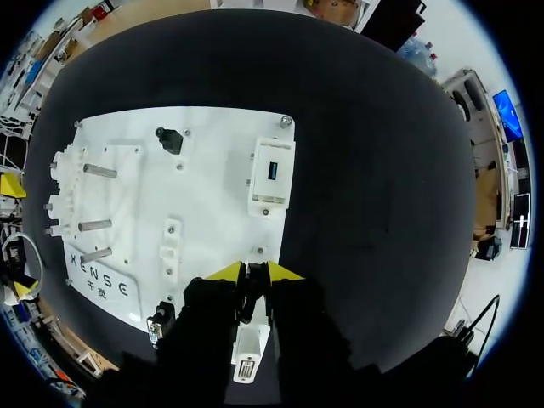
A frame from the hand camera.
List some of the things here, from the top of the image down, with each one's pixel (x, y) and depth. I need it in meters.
1. metal peg: [286, 121]; 0.140 m
2. white rectangular socket block: [272, 171]; 0.124 m
3. white assembly board: [161, 199]; 0.139 m

